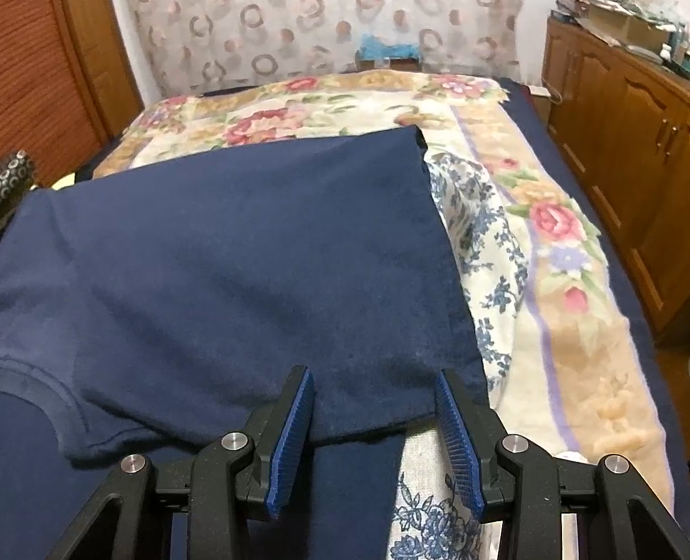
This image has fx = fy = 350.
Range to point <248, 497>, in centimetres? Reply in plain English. Roughly 6.4 cm.
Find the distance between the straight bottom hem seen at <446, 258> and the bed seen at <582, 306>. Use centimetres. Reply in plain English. The distance is about 41.1 cm.
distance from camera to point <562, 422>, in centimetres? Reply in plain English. Roughly 33.0 cm from the viewpoint.
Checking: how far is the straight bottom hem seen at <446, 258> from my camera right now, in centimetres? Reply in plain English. Roughly 15.3 cm.
